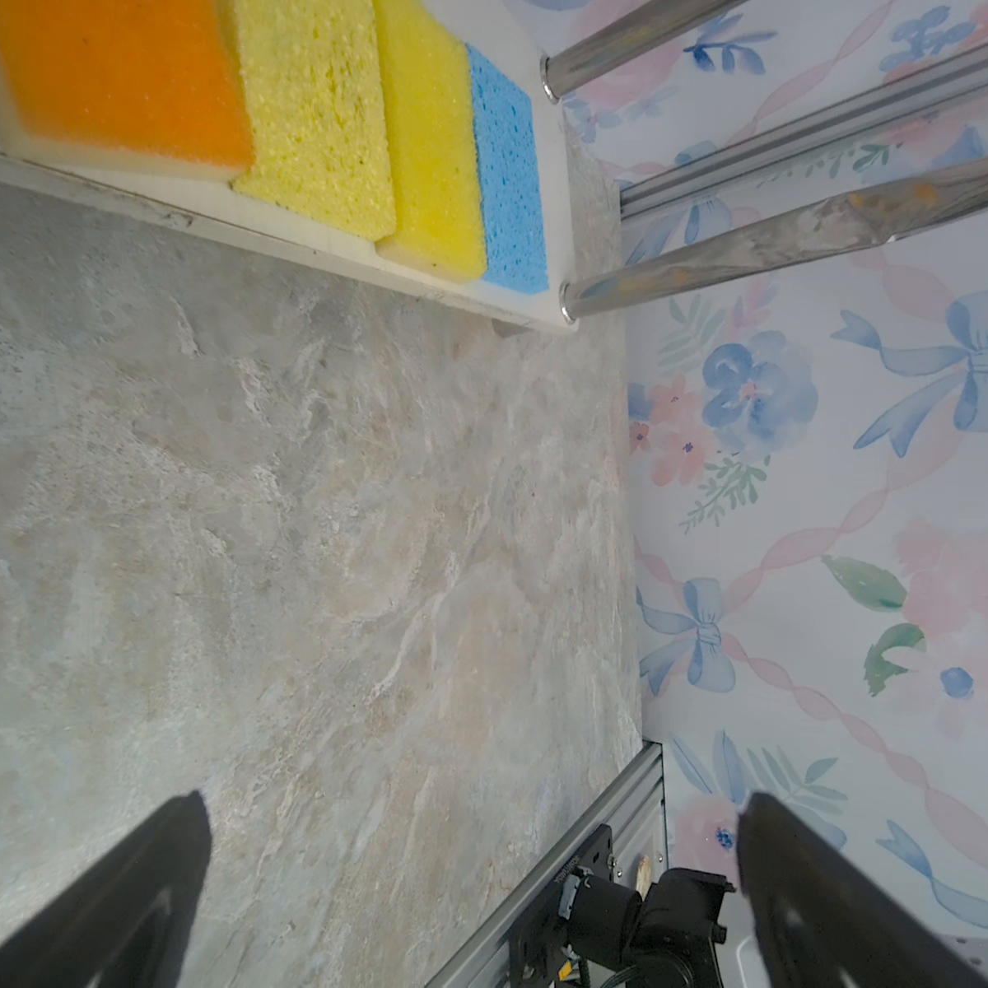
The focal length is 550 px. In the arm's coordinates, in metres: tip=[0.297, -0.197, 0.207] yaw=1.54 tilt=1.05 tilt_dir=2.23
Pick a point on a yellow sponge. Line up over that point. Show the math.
Yellow sponge: pixel (426, 73)
Spot straight below the gripper: (46, 694)
Error right in the image ≈ 0.109 m
Error up in the image ≈ 0.273 m
Image right, in the arm's axes = (cos(yaw), sin(yaw)) = (cos(1.54), sin(1.54)) = (0.031, 1.000)
Image up, in the arm's axes = (-sin(yaw), cos(yaw)) = (-1.000, 0.031)
Move = error right · image right + error up · image up = 0.109 · (0.031, 1.000) + 0.273 · (-1.000, 0.031) = (-0.270, 0.117) m
Goal = tip + move = (0.297, -0.197) + (-0.270, 0.117) = (0.027, -0.080) m
Length of the move = √((-0.270)² + 0.117²) = 0.294 m
Lined up to begin with (within 0.02 m)? 0.294 ≥ 0.02, so no
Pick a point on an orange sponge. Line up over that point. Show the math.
Orange sponge: pixel (114, 87)
Spot straight below the gripper: (46, 694)
Error right in the image ≈ -0.023 m (as if seen from straight overhead; perspective puts the point's pixel right of the landing spot)
Error up in the image ≈ 0.171 m
Image right, in the arm's axes = (cos(yaw), sin(yaw)) = (cos(1.54), sin(1.54)) = (0.031, 1.000)
Image up, in the arm's axes = (-sin(yaw), cos(yaw)) = (-1.000, 0.031)
Move = error right · image right + error up · image up = -0.023 · (0.031, 1.000) + 0.171 · (-1.000, 0.031) = (-0.172, -0.018) m
Goal = tip + move = (0.297, -0.197) + (-0.172, -0.018) = (0.125, -0.215) m
Length of the move = √((-0.172)² + (-0.018)²) = 0.173 m
Lined up to begin with (within 0.02 m)? 0.173 ≥ 0.02, so no
